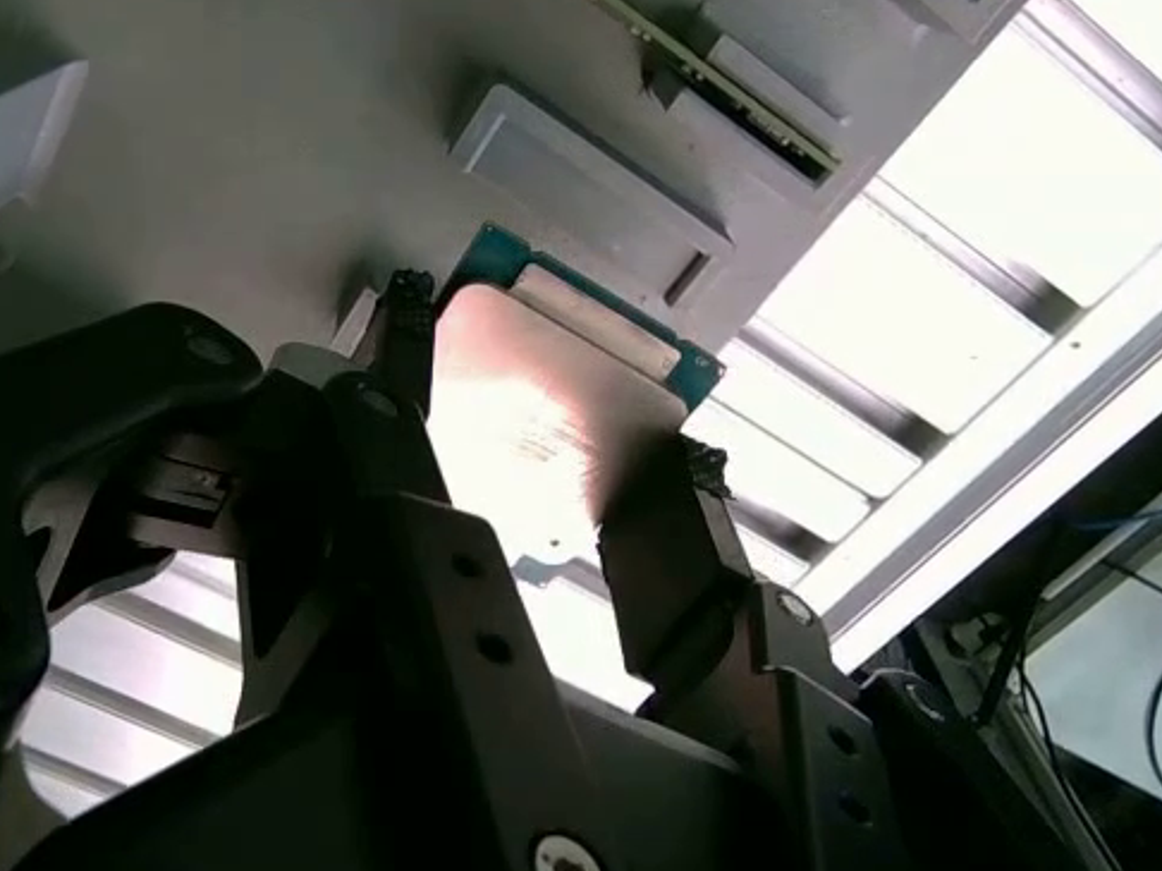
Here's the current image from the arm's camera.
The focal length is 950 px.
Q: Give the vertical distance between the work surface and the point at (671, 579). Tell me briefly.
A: Its height is 9.2 centimetres.
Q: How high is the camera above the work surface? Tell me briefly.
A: The camera is at 19.5 centimetres.
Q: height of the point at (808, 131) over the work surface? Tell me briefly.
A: Its height is 2.8 centimetres.
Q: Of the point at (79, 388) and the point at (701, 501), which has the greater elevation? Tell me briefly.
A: It's the point at (79, 388).
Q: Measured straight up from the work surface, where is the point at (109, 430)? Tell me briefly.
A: It's 11.8 centimetres up.
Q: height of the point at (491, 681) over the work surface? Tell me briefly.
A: It's 14.3 centimetres up.
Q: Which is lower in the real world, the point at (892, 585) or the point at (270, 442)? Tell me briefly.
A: It's the point at (892, 585).
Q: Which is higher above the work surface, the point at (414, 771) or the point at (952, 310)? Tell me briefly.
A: The point at (414, 771) is higher.
